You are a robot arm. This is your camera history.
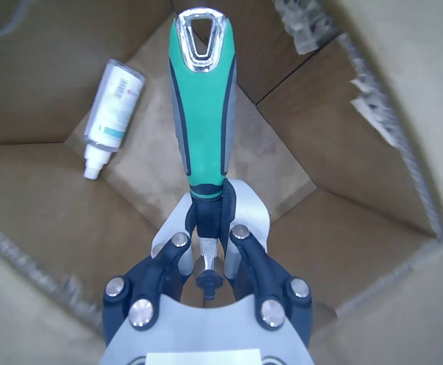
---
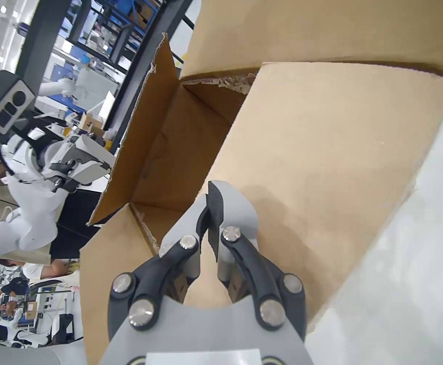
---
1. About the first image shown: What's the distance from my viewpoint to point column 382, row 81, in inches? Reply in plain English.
3.1 inches, roughly.
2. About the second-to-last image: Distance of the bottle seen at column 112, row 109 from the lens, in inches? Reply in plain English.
7.7 inches, roughly.
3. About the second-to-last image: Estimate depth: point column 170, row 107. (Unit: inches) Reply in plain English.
Around 8.8 inches.
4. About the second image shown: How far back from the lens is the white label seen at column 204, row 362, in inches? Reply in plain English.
1.8 inches or so.
